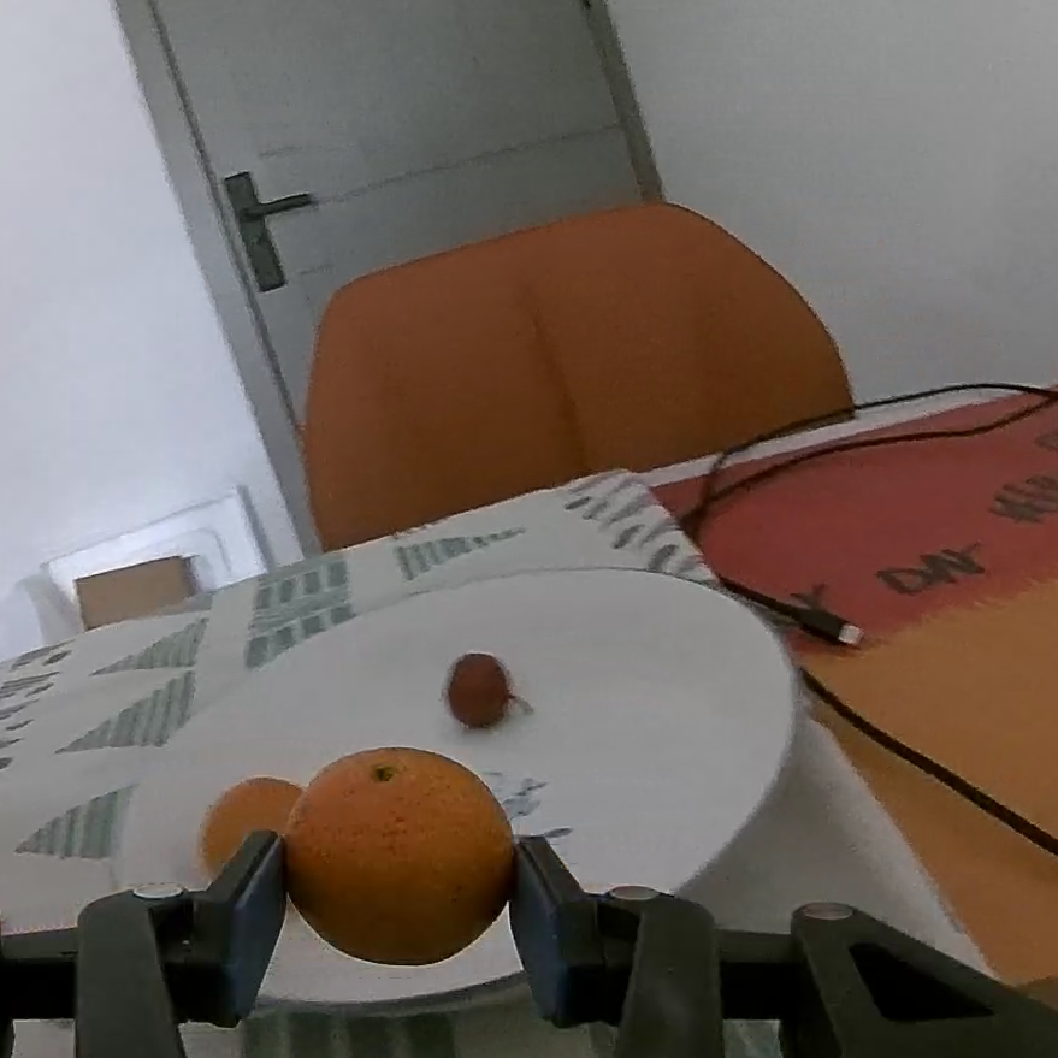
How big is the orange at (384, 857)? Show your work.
Actual size ≈ 3.3 cm
Endpoints: (285, 857), (513, 857)
Size in the image = 513 - 285 = 228 px
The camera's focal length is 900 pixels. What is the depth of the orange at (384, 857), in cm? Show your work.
Distance from the camera = focal length · actual size / size in the image = 900 · 3.3 / 228 = 13.0 cm
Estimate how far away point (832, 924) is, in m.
0.08
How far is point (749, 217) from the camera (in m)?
1.24
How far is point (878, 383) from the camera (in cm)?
105.4
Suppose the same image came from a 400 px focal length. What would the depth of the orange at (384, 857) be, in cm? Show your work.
Distance from the camera = focal length · actual size / size in the image = 400 · 3.3 / 228 = 5.8 cm
